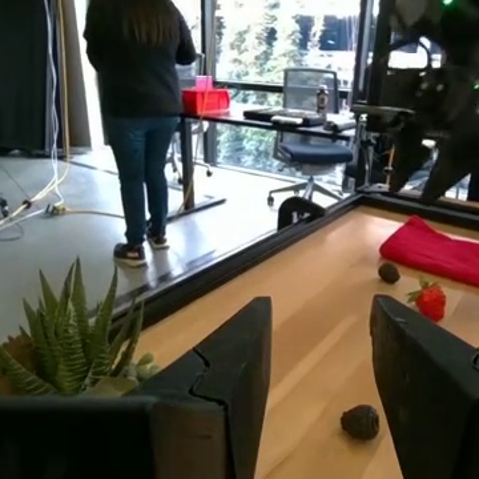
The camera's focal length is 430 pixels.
If someone behind the camera can't find the dark berry @ (x=358, y=421), should I say check to the left or right of the small red strawberry @ (x=430, y=297)? left
To guard the dark berry @ (x=358, y=421) against a sideways collision with the small red strawberry @ (x=430, y=297), on which side of the dark berry @ (x=358, y=421) should a bumper go, right or left? right
Is the claim 'the small red strawberry @ (x=430, y=297) is nearer the camera than the dark berry @ (x=358, y=421)' false? yes
